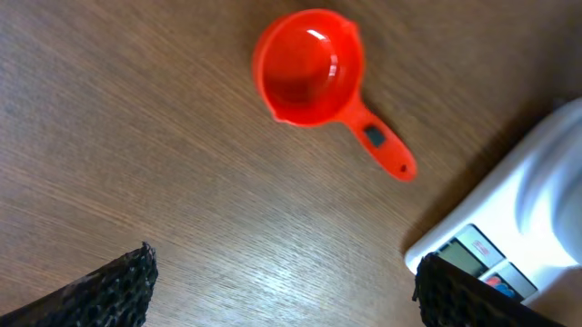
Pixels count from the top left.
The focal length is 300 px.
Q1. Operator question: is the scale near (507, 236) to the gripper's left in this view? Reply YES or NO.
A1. NO

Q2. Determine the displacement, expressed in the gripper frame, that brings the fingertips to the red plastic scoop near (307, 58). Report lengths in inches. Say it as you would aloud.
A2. zero inches to the right, then two inches up, then four inches forward

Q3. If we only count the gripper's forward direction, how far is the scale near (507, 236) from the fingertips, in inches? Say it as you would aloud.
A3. five inches

